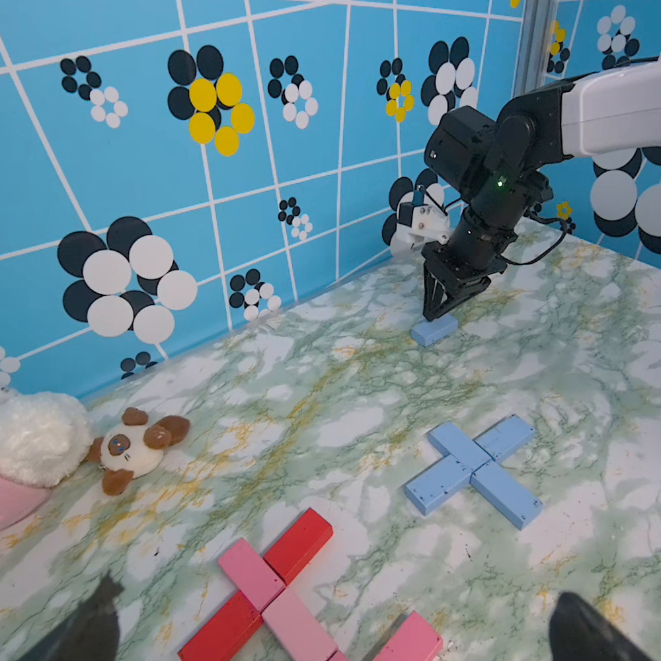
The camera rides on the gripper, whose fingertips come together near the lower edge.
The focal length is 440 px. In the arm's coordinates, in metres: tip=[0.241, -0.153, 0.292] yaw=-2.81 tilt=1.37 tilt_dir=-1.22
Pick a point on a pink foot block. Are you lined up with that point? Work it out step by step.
Pink foot block: pixel (412, 648)
Going straight down, the gripper lands: below the picture
Gap right in the picture ~ 0.042 m
Gap up in the picture ~ 0.094 m
Picture right, in the arm's axes = (cos(yaw), sin(yaw)) = (cos(-2.81), sin(-2.81)) = (-0.946, -0.326)
Picture up, in the arm's axes = (-sin(yaw), cos(yaw)) = (0.326, -0.946)
Move = gap right * picture right + gap up * picture up = 0.042 * (-0.946, -0.326) + 0.094 * (0.326, -0.946) = (-0.009, -0.103) m
New position = tip + move = (0.241, -0.153) + (-0.009, -0.103) = (0.232, -0.256) m
Distance to move = sqrt((-0.009)**2 + (-0.103)**2) = 0.103 m
Lined up (within 0.02 m)? 0.103 >= 0.02, so no
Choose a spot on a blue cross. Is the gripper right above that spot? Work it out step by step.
Blue cross: pixel (469, 461)
Going straight down, the gripper lands: below the picture
Gap right in the picture ~ 0.124 m
Gap up in the picture ~ 0.251 m
Picture right, in the arm's axes = (cos(yaw), sin(yaw)) = (cos(-2.81), sin(-2.81)) = (-0.946, -0.326)
Picture up, in the arm's axes = (-sin(yaw), cos(yaw)) = (0.326, -0.946)
Move = gap right * picture right + gap up * picture up = 0.124 * (-0.946, -0.326) + 0.251 * (0.326, -0.946) = (-0.035, -0.278) m
New position = tip + move = (0.241, -0.153) + (-0.035, -0.278) = (0.206, -0.431) m
Distance to move = sqrt((-0.035)**2 + (-0.278)**2) = 0.280 m
Lined up (within 0.02 m)? 0.280 >= 0.02, so no
